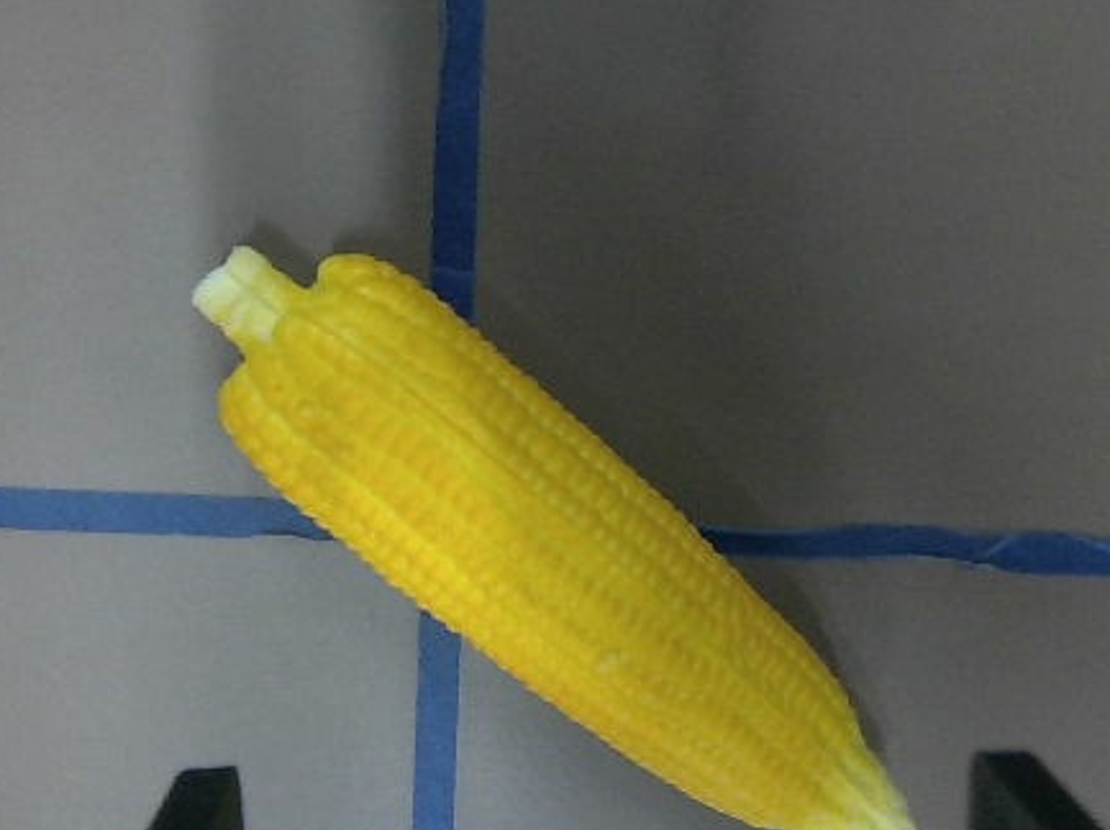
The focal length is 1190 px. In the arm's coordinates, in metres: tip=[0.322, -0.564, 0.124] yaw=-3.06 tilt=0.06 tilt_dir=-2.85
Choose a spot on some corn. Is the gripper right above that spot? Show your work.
Corn: pixel (370, 400)
Going straight down, the gripper lands at: (545, 609)
Offset right in the image ≈ -0.035 m
Offset up in the image ≈ 0.043 m
Image right, in the arm's axes = (cos(yaw), sin(yaw)) = (cos(-3.06), sin(-3.06)) = (-0.997, -0.082)
Image up, in the arm's axes = (-sin(yaw), cos(yaw)) = (0.082, -0.997)
Move = offset right · image right + offset up · image up = -0.035 · (-0.997, -0.082) + 0.043 · (0.082, -0.997) = (0.038, -0.040) m
Target = tip + move = (0.322, -0.564) + (0.038, -0.040) = (0.360, -0.604) m
Distance to move = √(0.038² + (-0.040)²) = 0.055 m
Lined up (within 0.02 m)? 0.055 ≥ 0.02, so no
